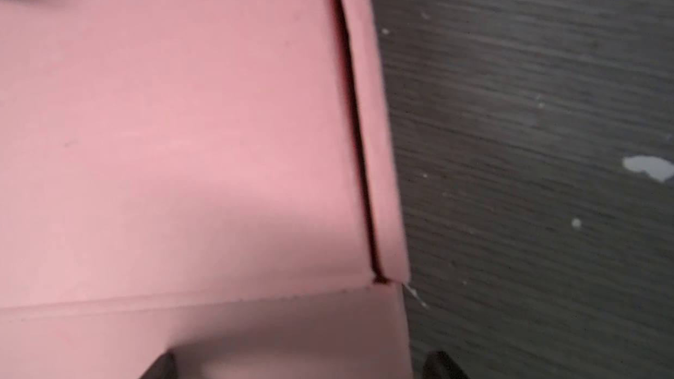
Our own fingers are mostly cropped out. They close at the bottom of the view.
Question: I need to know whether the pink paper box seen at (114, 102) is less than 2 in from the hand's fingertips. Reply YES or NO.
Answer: NO.

